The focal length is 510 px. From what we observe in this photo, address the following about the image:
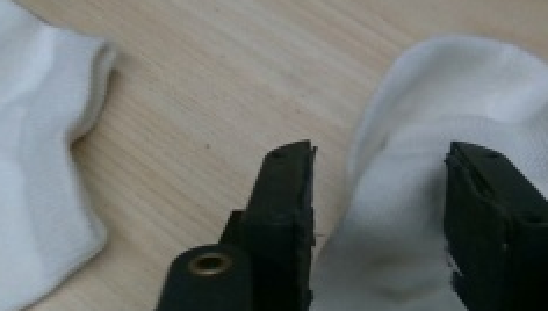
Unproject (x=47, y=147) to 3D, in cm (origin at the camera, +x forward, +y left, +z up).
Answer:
(13.8, 5.8, 0.2)

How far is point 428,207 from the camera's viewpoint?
97 millimetres

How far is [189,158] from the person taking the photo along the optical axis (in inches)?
5.48

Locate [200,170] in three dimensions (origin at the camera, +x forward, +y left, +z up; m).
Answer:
(0.137, 0.019, -0.004)

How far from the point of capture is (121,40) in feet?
0.521

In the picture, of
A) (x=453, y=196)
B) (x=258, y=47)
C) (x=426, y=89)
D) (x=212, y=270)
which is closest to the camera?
(x=212, y=270)

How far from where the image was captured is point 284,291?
0.074 metres

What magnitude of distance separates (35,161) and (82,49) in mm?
34

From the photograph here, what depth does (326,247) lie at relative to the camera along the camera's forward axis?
9.8cm

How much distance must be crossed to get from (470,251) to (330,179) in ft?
0.177

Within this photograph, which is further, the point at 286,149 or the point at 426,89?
the point at 426,89

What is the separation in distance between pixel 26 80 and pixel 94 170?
0.113ft

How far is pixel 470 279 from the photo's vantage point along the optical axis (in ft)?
0.266

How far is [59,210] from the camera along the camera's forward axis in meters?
0.133

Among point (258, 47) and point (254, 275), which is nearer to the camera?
point (254, 275)

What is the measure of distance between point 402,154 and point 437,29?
2.60 inches

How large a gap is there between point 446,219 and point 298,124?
5.8 cm

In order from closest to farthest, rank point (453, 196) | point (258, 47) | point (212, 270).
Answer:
point (212, 270)
point (453, 196)
point (258, 47)

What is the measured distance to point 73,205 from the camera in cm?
13.3

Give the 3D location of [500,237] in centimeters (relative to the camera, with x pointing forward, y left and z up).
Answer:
(6.9, -3.3, -1.2)

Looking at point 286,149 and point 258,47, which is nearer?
point 286,149

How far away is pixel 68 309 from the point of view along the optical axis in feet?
0.410

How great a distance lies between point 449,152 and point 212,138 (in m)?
0.068
